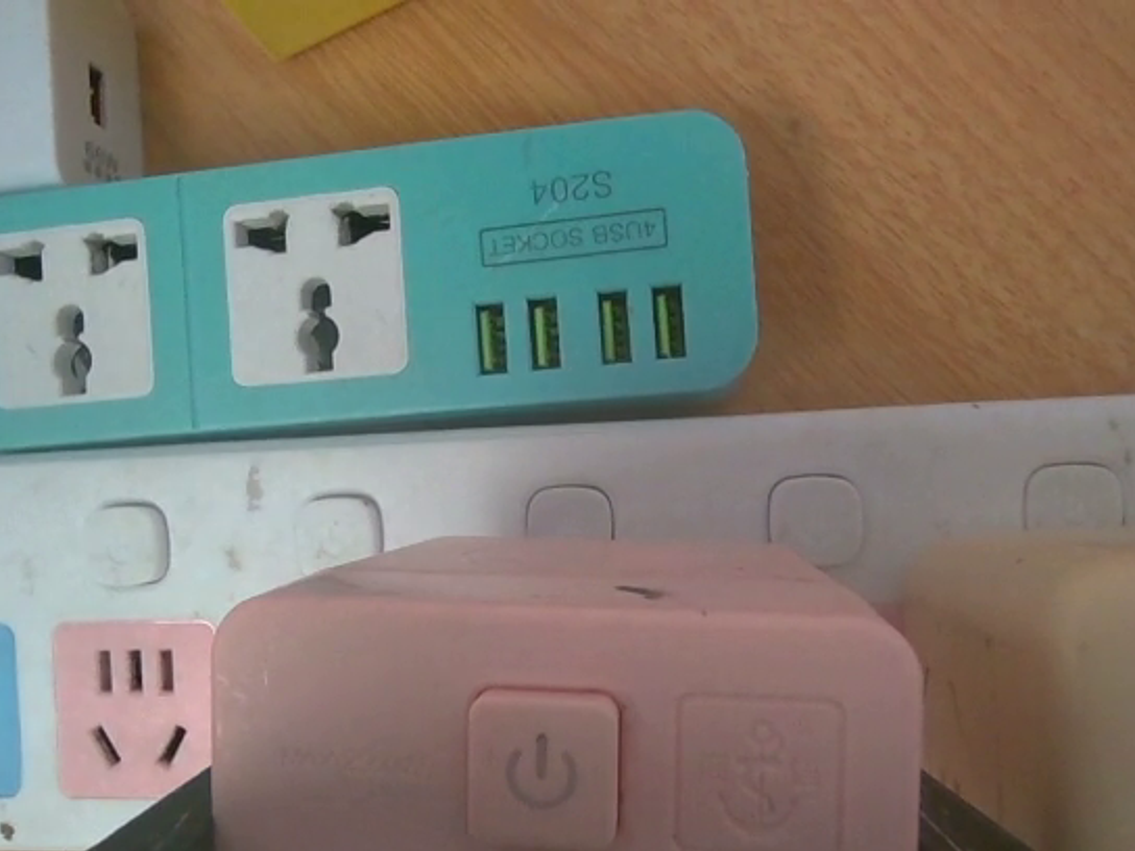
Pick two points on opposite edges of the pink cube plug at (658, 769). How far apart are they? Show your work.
True size ≈ 5.8 cm
Endpoints: (213, 769), (919, 769)
Size in the image = 919 − 213 = 706 px
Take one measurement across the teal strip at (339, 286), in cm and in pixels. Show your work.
True size ≈ 4.9 cm
Endpoints: (326, 158), (354, 428)
Size in the image = √((354 − 326)² + (428 − 158)²) = 271 px
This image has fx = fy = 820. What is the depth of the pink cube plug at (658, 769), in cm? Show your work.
Distance = focal length × true size ÷ size in the image = 820 × 5.8 ÷ 706 = 6.7 cm
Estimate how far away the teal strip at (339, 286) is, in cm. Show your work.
Distance = focal length × true size ÷ size in the image = 820 × 4.9 ÷ 271 = 14.8 cm
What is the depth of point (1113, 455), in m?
0.132
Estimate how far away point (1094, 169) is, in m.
0.159
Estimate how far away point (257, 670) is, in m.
0.068
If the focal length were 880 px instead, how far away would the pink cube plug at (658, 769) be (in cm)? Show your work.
Distance = focal length × true size ÷ size in the image = 880 × 5.8 ÷ 706 = 7.2 cm
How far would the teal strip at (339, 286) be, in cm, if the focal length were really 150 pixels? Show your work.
Distance = focal length × true size ÷ size in the image = 150 × 4.9 ÷ 271 = 2.7 cm
